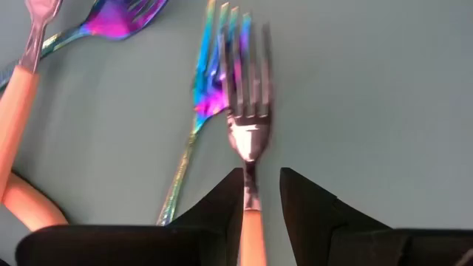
Query: If the orange-handled silver fork at x=248, y=114 drifted to the left in the image, would it gain clearance from the iridescent fork at x=119, y=18?
[A] yes
[B] no
Result: B
Query: Which way would a fan aimed from the iridescent fork at x=119, y=18 at the orange-handled silver fork at x=248, y=114 push the air, left or right as seen by the camera?
[A] left
[B] right
Result: B
